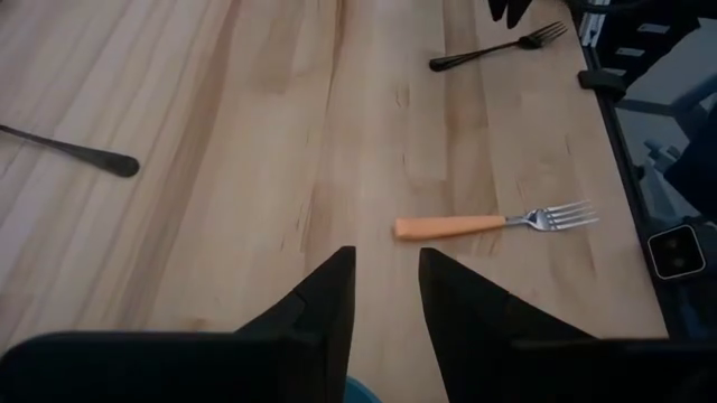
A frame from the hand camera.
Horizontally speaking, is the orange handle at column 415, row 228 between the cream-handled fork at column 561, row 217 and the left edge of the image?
yes
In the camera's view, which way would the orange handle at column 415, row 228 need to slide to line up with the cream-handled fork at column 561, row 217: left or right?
right
